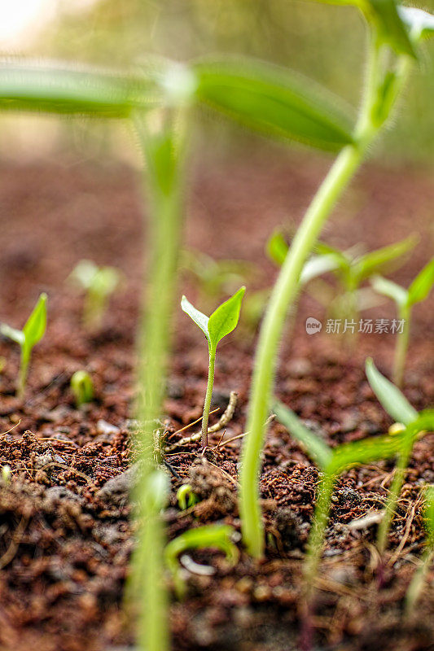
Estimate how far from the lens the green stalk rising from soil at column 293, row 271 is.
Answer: 4.7 inches
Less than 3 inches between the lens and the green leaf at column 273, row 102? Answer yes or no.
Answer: no
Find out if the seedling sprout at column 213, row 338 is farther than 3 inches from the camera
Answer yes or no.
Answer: yes
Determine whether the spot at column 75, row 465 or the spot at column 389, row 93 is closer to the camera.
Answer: the spot at column 389, row 93
